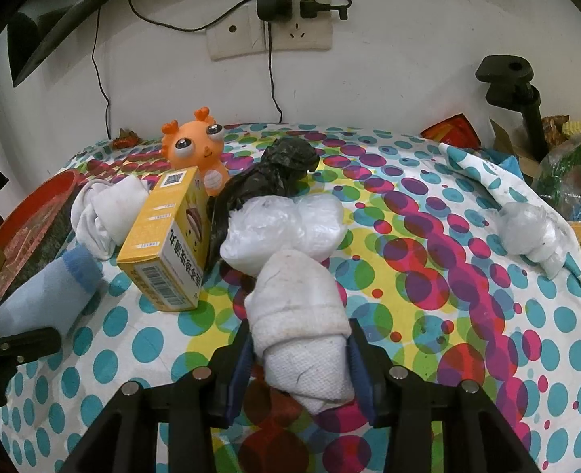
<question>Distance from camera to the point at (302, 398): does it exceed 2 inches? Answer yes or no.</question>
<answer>Yes.</answer>
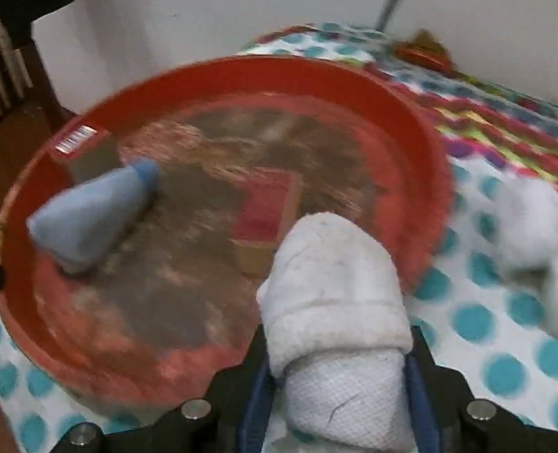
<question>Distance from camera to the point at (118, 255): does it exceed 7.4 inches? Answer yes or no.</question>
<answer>Yes.</answer>
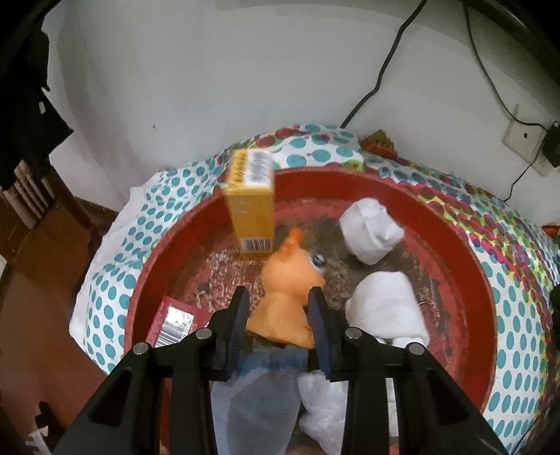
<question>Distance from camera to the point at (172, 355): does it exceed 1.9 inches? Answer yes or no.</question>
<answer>Yes.</answer>
